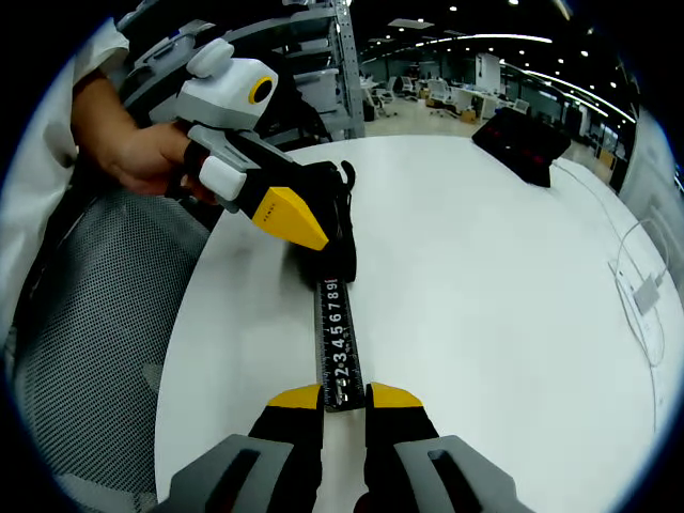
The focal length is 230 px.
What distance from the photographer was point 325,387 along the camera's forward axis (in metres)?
0.110

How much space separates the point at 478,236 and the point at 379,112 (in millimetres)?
3986

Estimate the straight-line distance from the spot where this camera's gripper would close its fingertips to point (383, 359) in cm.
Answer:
3.1

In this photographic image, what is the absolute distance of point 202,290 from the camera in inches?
8.11

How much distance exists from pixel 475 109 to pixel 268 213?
4297 mm

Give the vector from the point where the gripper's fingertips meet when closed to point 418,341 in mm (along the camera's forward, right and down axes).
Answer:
(26, 49, -11)

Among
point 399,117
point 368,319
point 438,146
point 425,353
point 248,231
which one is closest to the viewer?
point 425,353

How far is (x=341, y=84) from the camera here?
0.891m

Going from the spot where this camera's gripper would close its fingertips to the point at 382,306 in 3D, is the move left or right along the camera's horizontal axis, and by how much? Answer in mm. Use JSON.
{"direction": "right", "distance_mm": 25}

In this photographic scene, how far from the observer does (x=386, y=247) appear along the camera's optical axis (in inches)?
8.38

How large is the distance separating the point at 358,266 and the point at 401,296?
4.8cm

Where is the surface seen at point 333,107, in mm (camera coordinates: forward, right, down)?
(911, -57, -818)

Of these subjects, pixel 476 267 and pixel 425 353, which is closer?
pixel 425 353

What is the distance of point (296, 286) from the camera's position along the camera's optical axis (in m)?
0.196

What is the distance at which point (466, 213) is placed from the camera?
0.774ft

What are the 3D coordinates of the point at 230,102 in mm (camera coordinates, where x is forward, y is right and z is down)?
(114, -83, -123)

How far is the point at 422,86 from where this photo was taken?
3375 mm

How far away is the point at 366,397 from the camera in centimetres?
9.8

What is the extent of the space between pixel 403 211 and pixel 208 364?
0.821ft

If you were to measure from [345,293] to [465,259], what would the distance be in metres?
0.120

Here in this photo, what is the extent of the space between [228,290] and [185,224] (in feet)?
0.502

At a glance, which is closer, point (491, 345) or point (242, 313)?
point (491, 345)

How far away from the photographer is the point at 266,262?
219 mm

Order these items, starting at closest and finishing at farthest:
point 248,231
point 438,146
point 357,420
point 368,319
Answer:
point 357,420, point 368,319, point 248,231, point 438,146

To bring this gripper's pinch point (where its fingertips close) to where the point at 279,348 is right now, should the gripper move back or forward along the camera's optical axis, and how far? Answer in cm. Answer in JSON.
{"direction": "forward", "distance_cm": 3.4}

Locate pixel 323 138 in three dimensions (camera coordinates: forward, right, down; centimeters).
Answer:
(85.4, -9.5, -57.5)

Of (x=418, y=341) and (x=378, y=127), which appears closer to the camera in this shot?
(x=418, y=341)
